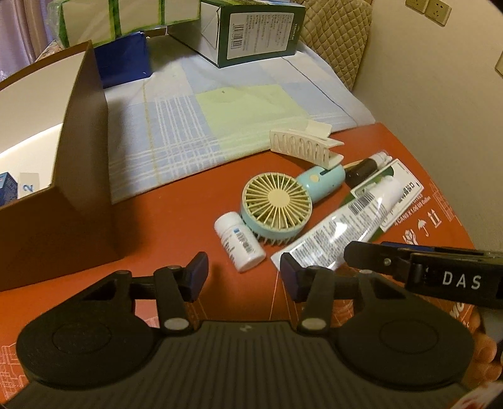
Measured from the camera, the brown box is 9.9 centimeters away.
Measured from the camera, the ribbed fan is 19.9 centimeters away.
Measured from the camera, the small white bottle is 18.7 centimeters away.
Side to side, the width of the ribbed fan is about 6.4 centimeters.
The distance separating the ribbed fan at (x=277, y=208) and the brown box at (x=57, y=201) is roughly 16.5 centimeters.
